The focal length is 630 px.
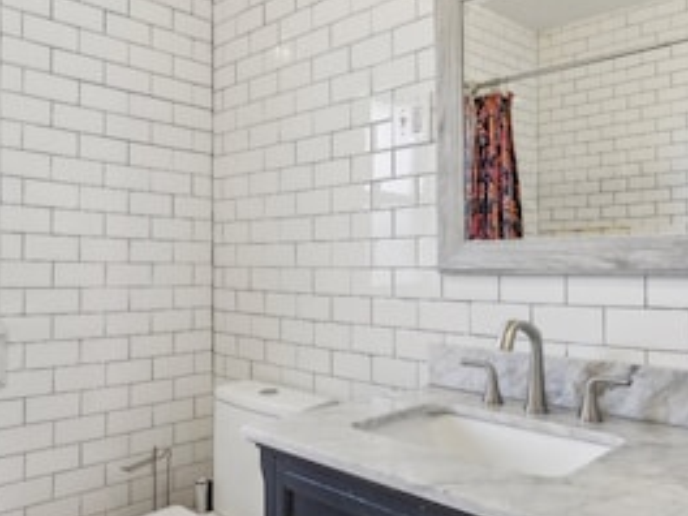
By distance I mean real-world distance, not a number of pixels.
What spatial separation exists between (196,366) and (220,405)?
392 mm

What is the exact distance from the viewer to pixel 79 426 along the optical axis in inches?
81.7

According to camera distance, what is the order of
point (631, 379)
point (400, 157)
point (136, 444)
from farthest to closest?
point (136, 444) → point (400, 157) → point (631, 379)

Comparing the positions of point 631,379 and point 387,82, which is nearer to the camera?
point 631,379

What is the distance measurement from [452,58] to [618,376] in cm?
89

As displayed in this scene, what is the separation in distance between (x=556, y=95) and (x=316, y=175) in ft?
2.67

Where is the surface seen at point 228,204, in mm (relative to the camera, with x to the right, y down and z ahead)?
(-434, -199, 2390)

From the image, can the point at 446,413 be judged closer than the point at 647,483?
No

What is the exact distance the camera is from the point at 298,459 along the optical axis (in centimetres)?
119

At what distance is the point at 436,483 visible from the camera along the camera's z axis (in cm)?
95

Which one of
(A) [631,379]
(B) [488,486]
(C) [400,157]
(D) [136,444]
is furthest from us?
(D) [136,444]

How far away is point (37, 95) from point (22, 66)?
91 mm

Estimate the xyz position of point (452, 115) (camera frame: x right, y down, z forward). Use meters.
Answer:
(0.29, -0.37, 1.65)

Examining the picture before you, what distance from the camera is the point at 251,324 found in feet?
7.47

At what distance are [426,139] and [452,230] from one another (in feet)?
0.90

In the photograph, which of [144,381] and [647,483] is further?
[144,381]

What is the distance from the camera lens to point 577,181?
4.72 ft

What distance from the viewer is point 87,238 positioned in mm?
2109

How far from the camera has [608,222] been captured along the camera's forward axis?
4.53 feet

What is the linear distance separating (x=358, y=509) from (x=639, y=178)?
898 mm

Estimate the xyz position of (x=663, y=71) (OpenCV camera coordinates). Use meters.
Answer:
(0.67, -0.39, 1.31)

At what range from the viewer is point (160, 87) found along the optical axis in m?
2.29

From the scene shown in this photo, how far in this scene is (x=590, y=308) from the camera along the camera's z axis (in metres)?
1.40
